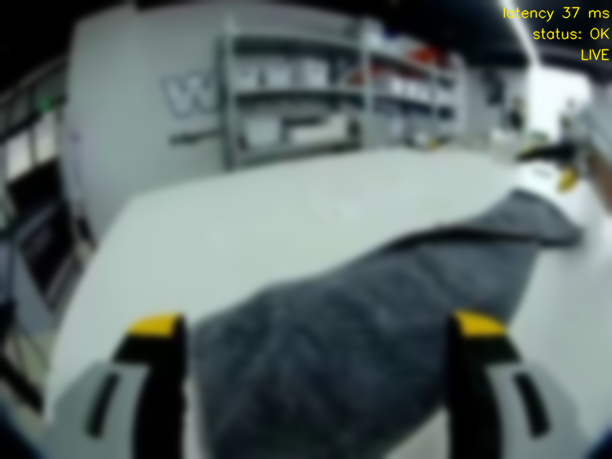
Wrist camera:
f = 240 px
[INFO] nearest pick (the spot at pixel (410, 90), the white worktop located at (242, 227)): The white worktop located at (242, 227)
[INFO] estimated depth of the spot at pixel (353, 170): 0.74 metres
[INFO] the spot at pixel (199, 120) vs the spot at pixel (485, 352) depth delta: 2.03 metres
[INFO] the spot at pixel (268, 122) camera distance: 2.11 metres
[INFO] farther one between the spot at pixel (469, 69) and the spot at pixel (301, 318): The spot at pixel (469, 69)
